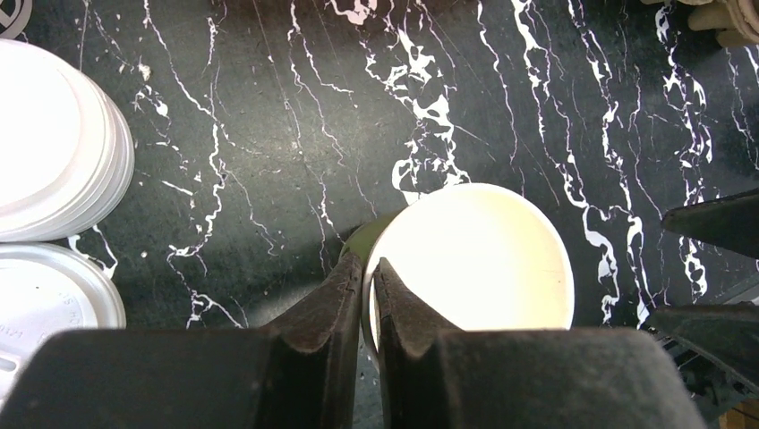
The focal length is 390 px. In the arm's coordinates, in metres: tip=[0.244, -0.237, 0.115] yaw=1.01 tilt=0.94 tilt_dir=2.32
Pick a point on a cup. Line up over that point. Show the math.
Cup: at (474, 259)
Spot straight below the gripper: (314, 249)
Gap right in the image ≈ 0.051 m
Gap up in the image ≈ 0.000 m
Image right, in the arm's axes = (cos(yaw), sin(yaw)) = (cos(1.01), sin(1.01)) = (0.532, 0.847)
Image up, in the arm's axes = (-sin(yaw), cos(yaw)) = (-0.847, 0.532)
Move = gap right × image right + gap up × image up = 0.051 × (0.532, 0.847) + 0.000 × (-0.847, 0.532) = (0.027, 0.043) m
New position = tip + move = (0.244, -0.237) + (0.027, 0.043) = (0.271, -0.194) m
Distance to move = √(0.027² + 0.043²) = 0.051 m
Lined up before moving (within 0.02 m)? 0.051 ≥ 0.02, so no
